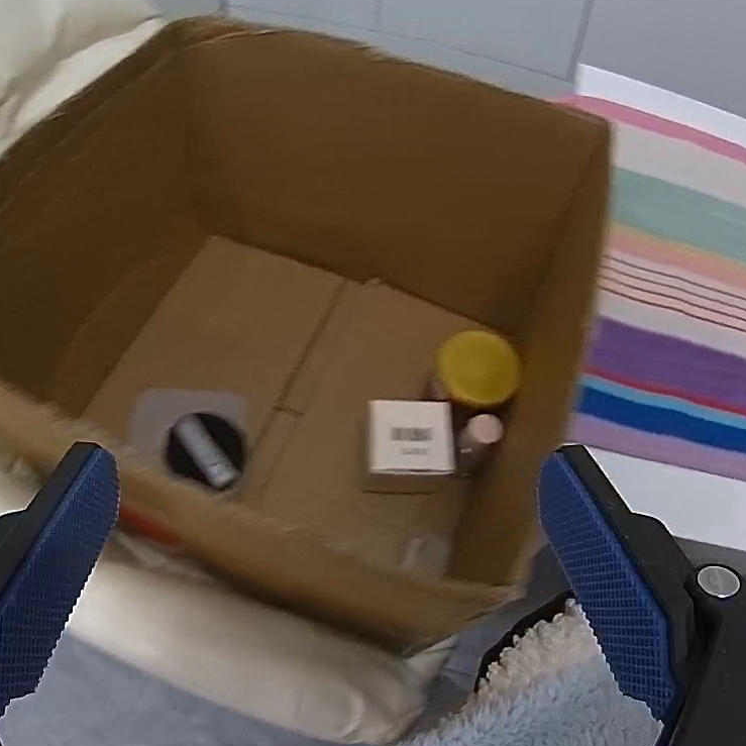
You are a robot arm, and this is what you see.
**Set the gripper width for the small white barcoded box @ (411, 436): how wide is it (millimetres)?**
53 mm

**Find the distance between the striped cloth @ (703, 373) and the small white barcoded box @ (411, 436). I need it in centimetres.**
24.3 cm

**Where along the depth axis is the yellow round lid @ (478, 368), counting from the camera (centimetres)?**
39.9 cm

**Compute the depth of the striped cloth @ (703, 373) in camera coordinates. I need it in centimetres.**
41.6 cm

